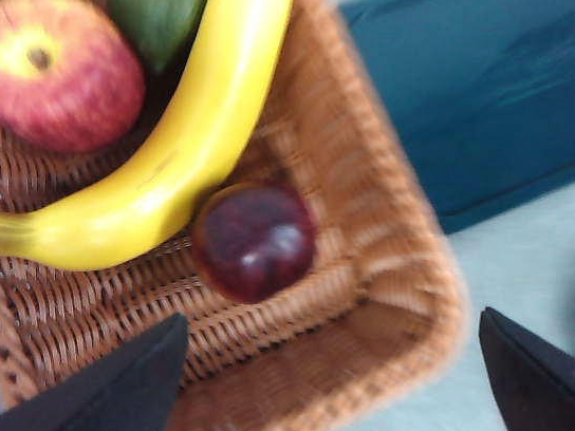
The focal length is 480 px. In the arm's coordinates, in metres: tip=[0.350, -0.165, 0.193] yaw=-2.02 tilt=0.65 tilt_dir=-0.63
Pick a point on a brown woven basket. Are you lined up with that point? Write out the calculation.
Brown woven basket: pixel (381, 273)
Going straight down, the gripper lands at: (303, 335)
Error right in the picture ~ 0.041 m
Error up in the picture ~ 0.033 m
Picture right, in the arm's axes = (cos(yaw), sin(yaw)) = (cos(-2.02), sin(-2.02)) = (-0.434, -0.901)
Picture up, in the arm's axes = (-sin(yaw), cos(yaw)) = (0.901, -0.434)
Move = error right * picture right + error up * picture up = 0.041 * (-0.434, -0.901) + 0.033 * (0.901, -0.434) = (0.012, -0.051) m
Goal = tip + move = (0.350, -0.165) + (0.012, -0.051) = (0.362, -0.216) m
Length of the move = sqrt(0.012**2 + (-0.051)**2) = 0.052 m
Lined up (within 0.02 m)? 0.052 >= 0.02, so no
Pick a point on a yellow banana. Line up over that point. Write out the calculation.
Yellow banana: pixel (191, 156)
Going straight down, the gripper lands at: (303, 335)
Error right in the picture ~ -0.059 m
Error up in the picture ~ 0.085 m
Picture right, in the arm's axes = (cos(yaw), sin(yaw)) = (cos(-2.02), sin(-2.02)) = (-0.434, -0.901)
Picture up, in the arm's axes = (-sin(yaw), cos(yaw)) = (0.901, -0.434)
Move = error right * picture right + error up * picture up = -0.059 * (-0.434, -0.901) + 0.085 * (0.901, -0.434) = (0.102, 0.016) m
Goal = tip + move = (0.350, -0.165) + (0.102, 0.016) = (0.452, -0.149) m
Length of the move = sqrt(0.102**2 + 0.016**2) = 0.103 m
Lined up before the move (within 0.02 m)? 0.103 >= 0.02, so no
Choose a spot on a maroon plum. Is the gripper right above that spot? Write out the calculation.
Maroon plum: pixel (255, 243)
Going straight down, the gripper lands at: (303, 335)
Error right in the picture ~ -0.025 m
Error up in the picture ~ 0.039 m
Picture right, in the arm's axes = (cos(yaw), sin(yaw)) = (cos(-2.02), sin(-2.02)) = (-0.434, -0.901)
Picture up, in the arm's axes = (-sin(yaw), cos(yaw)) = (0.901, -0.434)
Move = error right * picture right + error up * picture up = -0.025 * (-0.434, -0.901) + 0.039 * (0.901, -0.434) = (0.046, 0.006) m
Goal = tip + move = (0.350, -0.165) + (0.046, 0.006) = (0.396, -0.159) m
Length of the move = sqrt(0.046**2 + 0.006**2) = 0.046 m
Lined up (within 0.02 m)? 0.046 >= 0.02, so no
